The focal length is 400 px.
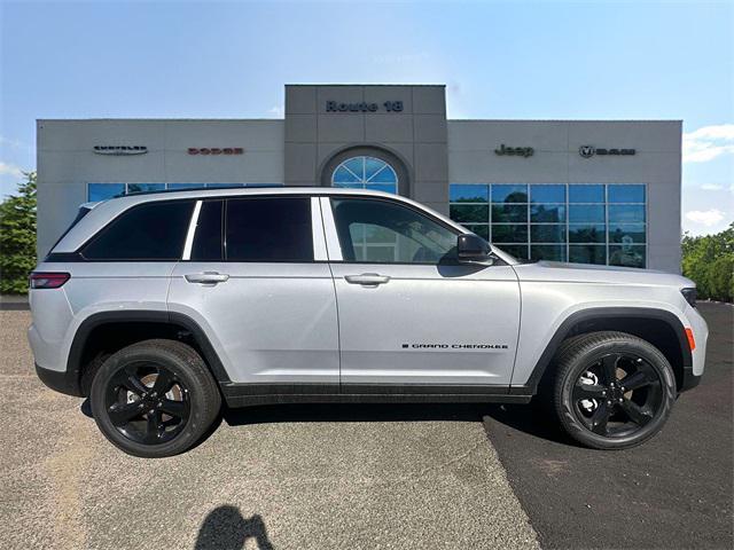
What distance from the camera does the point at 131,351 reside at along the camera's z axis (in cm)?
288

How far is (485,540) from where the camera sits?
2051 millimetres

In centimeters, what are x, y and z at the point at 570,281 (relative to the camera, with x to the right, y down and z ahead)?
(148, 5, 292)

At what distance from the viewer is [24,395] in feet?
13.6

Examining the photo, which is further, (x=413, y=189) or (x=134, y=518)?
(x=413, y=189)

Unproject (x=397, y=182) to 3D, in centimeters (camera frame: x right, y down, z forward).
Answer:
(122, -372, 1619)

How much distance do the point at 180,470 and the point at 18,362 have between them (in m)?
4.45

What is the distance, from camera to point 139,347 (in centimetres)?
290

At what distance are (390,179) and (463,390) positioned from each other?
46.4ft

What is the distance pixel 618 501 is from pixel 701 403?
2396 mm

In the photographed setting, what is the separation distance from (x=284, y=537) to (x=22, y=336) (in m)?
7.82

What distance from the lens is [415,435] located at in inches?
123

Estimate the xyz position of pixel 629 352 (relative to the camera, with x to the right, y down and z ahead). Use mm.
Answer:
(1913, 565, 2936)

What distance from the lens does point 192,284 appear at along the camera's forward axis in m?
2.83

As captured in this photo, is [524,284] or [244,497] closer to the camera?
[244,497]

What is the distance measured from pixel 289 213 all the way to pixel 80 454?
2.31 meters

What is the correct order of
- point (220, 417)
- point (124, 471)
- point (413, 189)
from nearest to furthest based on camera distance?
1. point (124, 471)
2. point (220, 417)
3. point (413, 189)

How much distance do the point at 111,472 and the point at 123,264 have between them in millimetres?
1411

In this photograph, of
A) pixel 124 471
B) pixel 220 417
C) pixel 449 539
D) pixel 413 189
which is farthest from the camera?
pixel 413 189

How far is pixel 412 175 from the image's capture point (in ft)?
52.4

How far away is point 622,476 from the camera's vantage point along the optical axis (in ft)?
8.63

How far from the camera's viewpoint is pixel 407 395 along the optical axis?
114 inches
